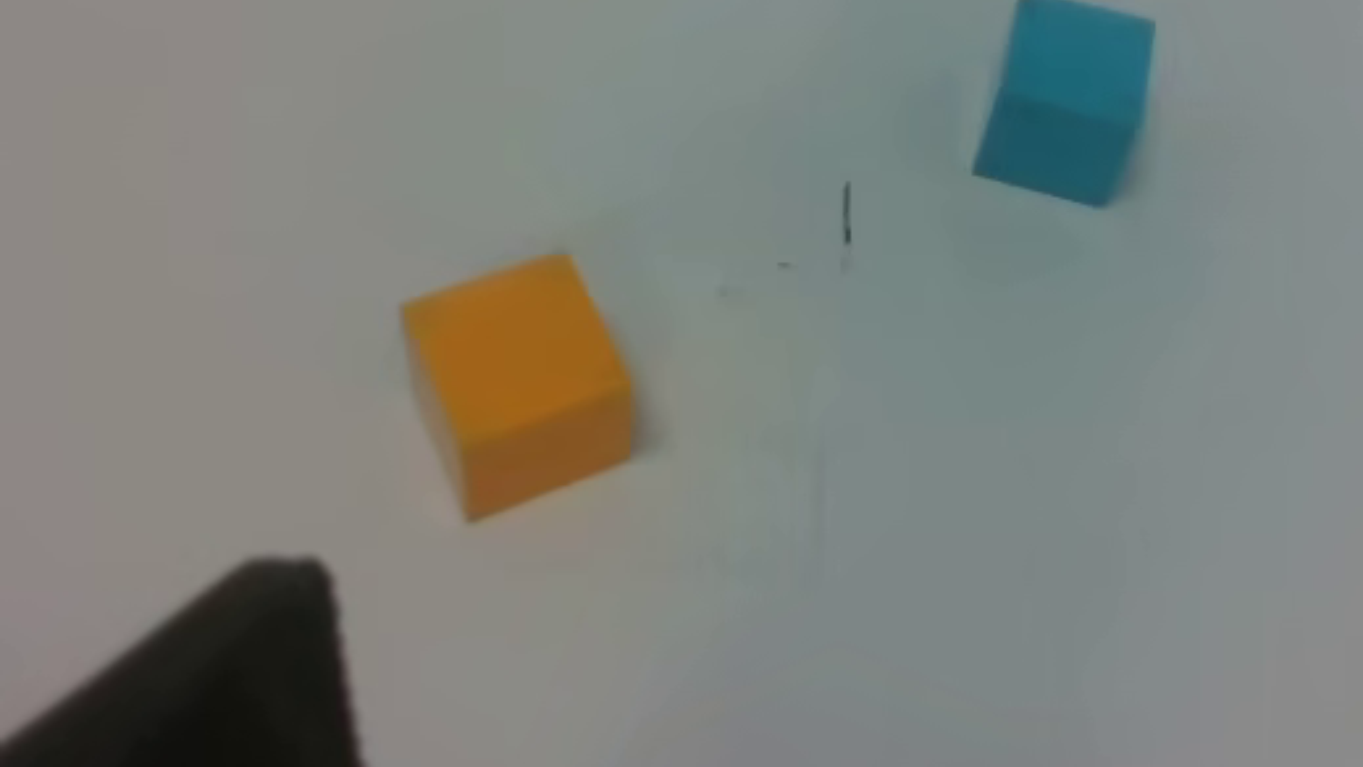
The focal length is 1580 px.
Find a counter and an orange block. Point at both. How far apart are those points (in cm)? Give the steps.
Counter: pixel (1183, 453), depth ≈ 41.2 cm
Orange block: pixel (518, 379), depth ≈ 35.7 cm
Difference across the image ≈ 16.4 cm
Depth difference = 41.2 − 35.7 = 5.5 cm
Total distance = √(difference across the image² + depth difference²) = √(16.4² + 5.5²) = 17.3 cm
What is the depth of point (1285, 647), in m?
0.380
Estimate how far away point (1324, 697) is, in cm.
37.3
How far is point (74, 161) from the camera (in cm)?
43.0
